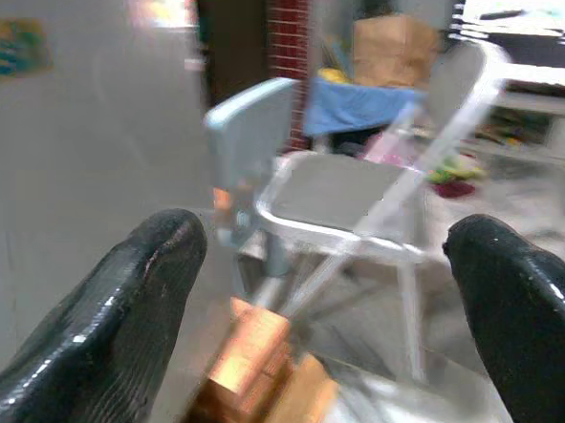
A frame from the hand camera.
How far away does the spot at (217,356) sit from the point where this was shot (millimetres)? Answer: approx. 745 mm
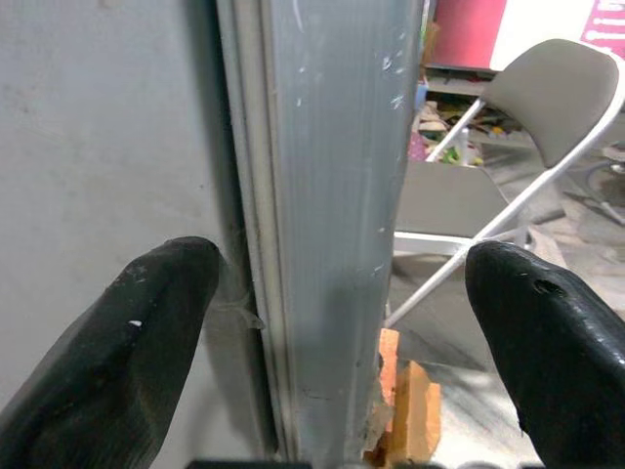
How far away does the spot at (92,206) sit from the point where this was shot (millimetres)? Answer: approx. 99 mm
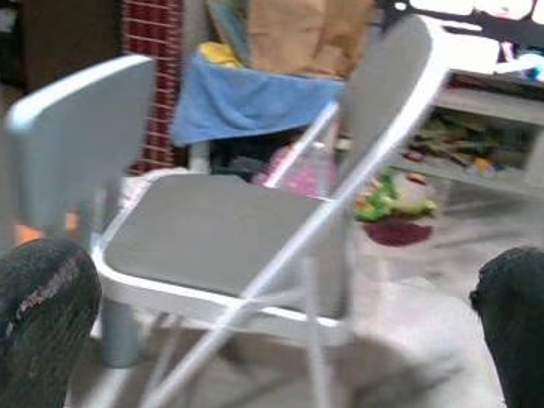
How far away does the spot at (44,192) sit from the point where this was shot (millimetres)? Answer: approx. 753 mm
